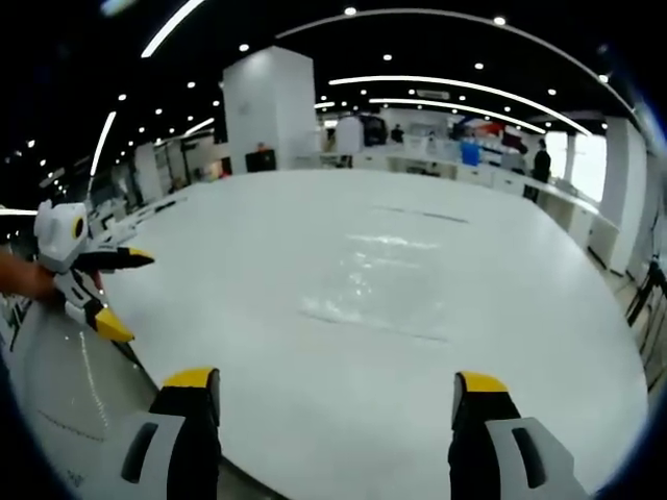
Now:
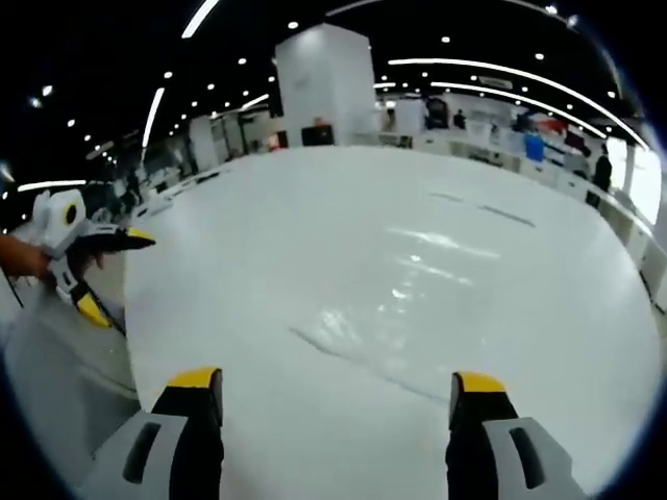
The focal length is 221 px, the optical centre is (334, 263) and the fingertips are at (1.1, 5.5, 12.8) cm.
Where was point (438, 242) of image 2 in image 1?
[390, 247]
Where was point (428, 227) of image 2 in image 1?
[378, 236]
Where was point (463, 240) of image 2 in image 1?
[413, 244]
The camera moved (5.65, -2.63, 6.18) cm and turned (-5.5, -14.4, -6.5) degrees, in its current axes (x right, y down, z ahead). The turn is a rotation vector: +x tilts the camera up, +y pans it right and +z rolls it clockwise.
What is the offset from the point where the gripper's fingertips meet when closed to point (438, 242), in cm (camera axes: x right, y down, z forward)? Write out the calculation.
Match in image 1: (390, 247)
Lens distortion: too large to triangulate
Estimated depth ≈ 27.9 cm
Right of the camera ≈ 14.3 cm
Down from the camera ≈ -3.0 cm
From the fingertips = (right, down, depth) - fingertips = (14.3, -3.0, 27.9) - (1.1, 5.5, 12.8) = (13.2, -8.5, 15.1) cm
Would closing now pinch that exact spot? no
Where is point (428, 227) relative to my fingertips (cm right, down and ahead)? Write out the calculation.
Match in image 1: (378, 236)
Lens distortion: too large to triangulate
Estimated depth ≈ 31.2 cm
Right of the camera ≈ 14.4 cm
Down from the camera ≈ -5.6 cm
From the fingertips = (right, down, depth) - fingertips = (14.4, -5.6, 31.2) - (1.1, 5.5, 12.8) = (13.3, -11.1, 18.4) cm
Would closing now pinch that exact spot? no
